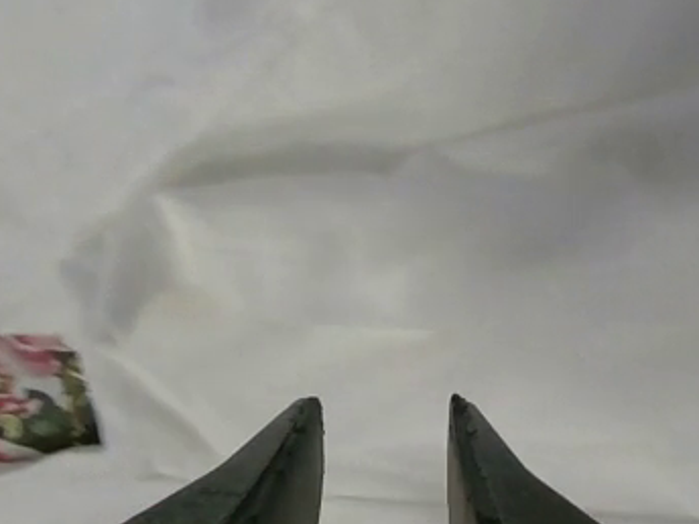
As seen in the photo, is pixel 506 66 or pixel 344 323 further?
pixel 344 323

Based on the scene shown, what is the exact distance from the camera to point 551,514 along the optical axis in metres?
0.088

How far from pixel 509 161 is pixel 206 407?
0.111 metres

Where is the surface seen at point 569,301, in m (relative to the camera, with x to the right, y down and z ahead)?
(0.056, 0.010, 0.199)

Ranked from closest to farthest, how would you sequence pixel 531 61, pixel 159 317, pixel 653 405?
pixel 531 61
pixel 653 405
pixel 159 317

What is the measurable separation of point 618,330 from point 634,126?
2.02 inches

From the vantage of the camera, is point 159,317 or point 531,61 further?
point 159,317

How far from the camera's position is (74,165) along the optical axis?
0.701 feet

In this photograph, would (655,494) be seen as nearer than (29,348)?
Yes

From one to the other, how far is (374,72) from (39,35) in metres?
0.083

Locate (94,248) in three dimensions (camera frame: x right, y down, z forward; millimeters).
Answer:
(-68, -3, 221)

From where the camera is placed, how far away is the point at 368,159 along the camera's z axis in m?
0.198

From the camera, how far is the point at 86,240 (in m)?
0.221

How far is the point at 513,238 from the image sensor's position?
0.197 meters

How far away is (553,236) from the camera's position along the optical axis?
0.195m

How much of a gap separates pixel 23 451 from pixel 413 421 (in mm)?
122

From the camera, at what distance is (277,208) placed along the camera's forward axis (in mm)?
207

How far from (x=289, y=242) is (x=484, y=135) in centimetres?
5.7

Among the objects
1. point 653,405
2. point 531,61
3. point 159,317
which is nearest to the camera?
point 531,61

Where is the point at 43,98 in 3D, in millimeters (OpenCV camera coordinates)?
(-76, -41, 209)

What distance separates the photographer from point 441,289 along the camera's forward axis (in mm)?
205

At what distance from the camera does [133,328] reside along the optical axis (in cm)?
22.8

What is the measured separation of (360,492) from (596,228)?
0.338 ft
